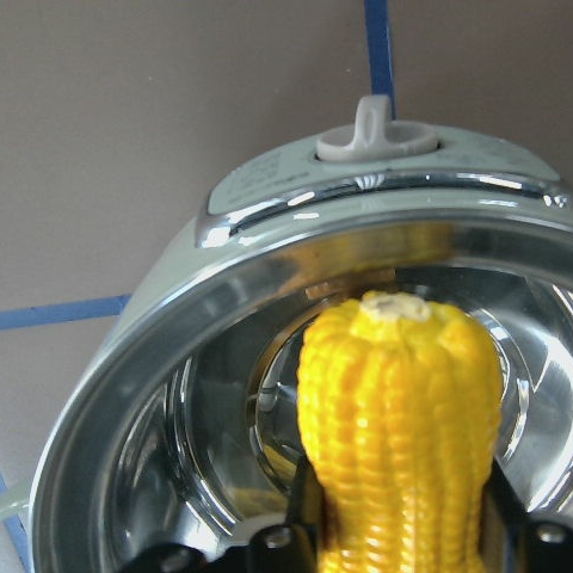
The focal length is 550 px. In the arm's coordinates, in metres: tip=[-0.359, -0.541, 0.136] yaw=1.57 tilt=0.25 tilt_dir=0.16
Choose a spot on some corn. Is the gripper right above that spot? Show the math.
Corn: at (399, 373)
Spot straight below the gripper: (395, 486)
Offset right in the image: about -0.001 m
Offset up in the image: about 0.047 m
Image right, in the arm's axes = (cos(yaw), sin(yaw)) = (cos(1.57), sin(1.57)) = (0.001, 1.000)
Image up, in the arm's axes = (-sin(yaw), cos(yaw)) = (-1.000, 0.001)
Move = offset right * image right + offset up * image up = -0.001 * (0.001, 1.000) + 0.047 * (-1.000, 0.001) = (-0.047, -0.001) m
Target = tip + move = (-0.359, -0.541) + (-0.047, -0.001) = (-0.406, -0.542) m
Distance to move = sqrt((-0.047)^2 + (-0.001)^2) = 0.047 m
Lined up (within 0.02 m)? 0.047 >= 0.02, so no
